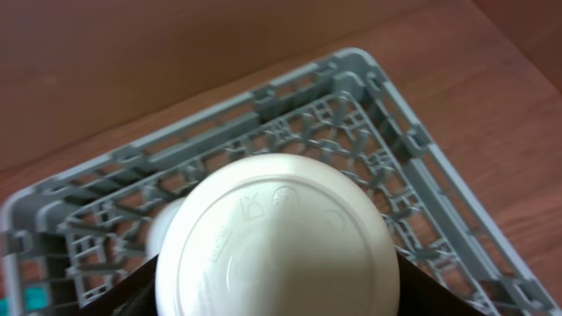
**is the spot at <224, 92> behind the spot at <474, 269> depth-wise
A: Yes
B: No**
A: Yes

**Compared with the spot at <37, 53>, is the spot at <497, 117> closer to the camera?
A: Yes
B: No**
B: No

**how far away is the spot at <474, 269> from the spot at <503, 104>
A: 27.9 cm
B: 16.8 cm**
A: 27.9 cm

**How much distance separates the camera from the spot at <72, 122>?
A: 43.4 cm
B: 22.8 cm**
A: 43.4 cm

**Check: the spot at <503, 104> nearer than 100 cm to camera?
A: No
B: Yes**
B: Yes

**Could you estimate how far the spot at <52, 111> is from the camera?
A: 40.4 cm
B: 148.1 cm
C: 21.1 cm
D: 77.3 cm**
A: 40.4 cm

